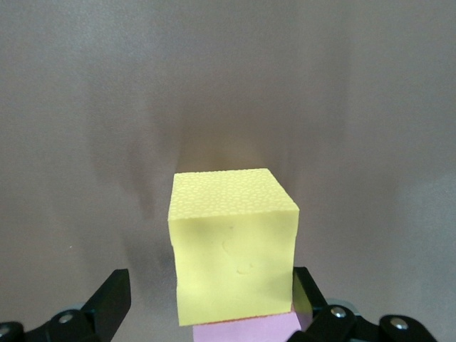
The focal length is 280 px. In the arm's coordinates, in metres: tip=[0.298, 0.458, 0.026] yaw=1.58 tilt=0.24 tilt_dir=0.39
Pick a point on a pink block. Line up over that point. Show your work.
Pink block: at (246, 331)
Going straight down, the gripper lands at: (211, 272)
Gap right in the image ≈ 0.018 m
Gap up in the image ≈ -0.024 m
Image right, in the arm's axes = (cos(yaw), sin(yaw)) = (cos(1.58), sin(1.58)) = (-0.009, 1.000)
Image up, in the arm's axes = (-sin(yaw), cos(yaw)) = (-1.000, -0.009)
Move = gap right * image right + gap up * image up = 0.018 * (-0.009, 1.000) + (-0.024) * (-1.000, -0.009) = (0.024, 0.018) m
Goal = tip + move = (0.298, 0.458) + (0.024, 0.018) = (0.322, 0.476) m
Distance to move = sqrt(0.024^2 + 0.018^2) = 0.030 m
Lined up to begin with (within 0.02 m)? 0.030 >= 0.02, so no
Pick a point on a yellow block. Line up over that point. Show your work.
Yellow block: at (231, 243)
Going straight down, the gripper lands at: (211, 272)
Gap right in the image ≈ 0.009 m
Gap up in the image ≈ 0.039 m
Image right, in the arm's axes = (cos(yaw), sin(yaw)) = (cos(1.58), sin(1.58)) = (-0.009, 1.000)
Image up, in the arm's axes = (-sin(yaw), cos(yaw)) = (-1.000, -0.009)
Move = gap right * image right + gap up * image up = 0.009 * (-0.009, 1.000) + 0.039 * (-1.000, -0.009) = (-0.039, 0.009) m
Goal = tip + move = (0.298, 0.458) + (-0.039, 0.009) = (0.259, 0.467) m
Distance to move = sqrt((-0.039)^2 + 0.009^2) = 0.040 m
Lined up to begin with (within 0.02 m)? 0.040 >= 0.02, so no
